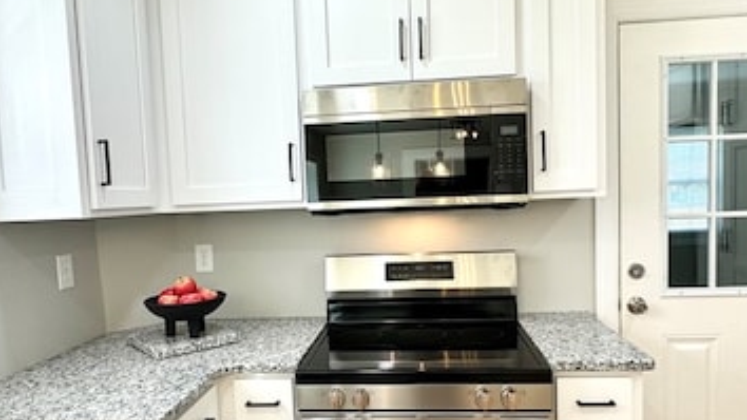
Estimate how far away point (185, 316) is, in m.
1.973
